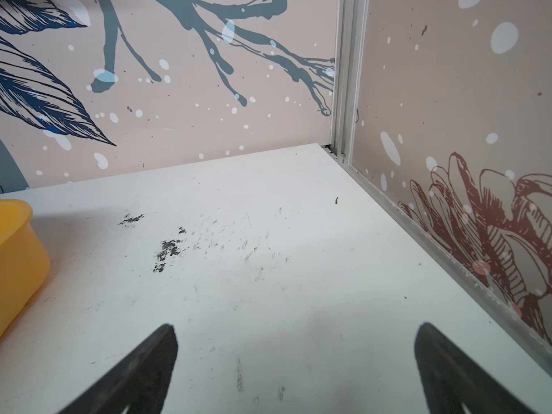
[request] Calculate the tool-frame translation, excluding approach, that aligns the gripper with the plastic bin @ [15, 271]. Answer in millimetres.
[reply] You'd move 240 mm to the left and 56 mm down.
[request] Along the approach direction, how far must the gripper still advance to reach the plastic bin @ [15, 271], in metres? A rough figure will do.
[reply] That'd be 0.09 m.
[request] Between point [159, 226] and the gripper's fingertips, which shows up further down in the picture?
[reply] In the picture, the gripper's fingertips appear further down.
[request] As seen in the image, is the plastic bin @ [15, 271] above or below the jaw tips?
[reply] The plastic bin @ [15, 271] appears above the jaw tips in the image.
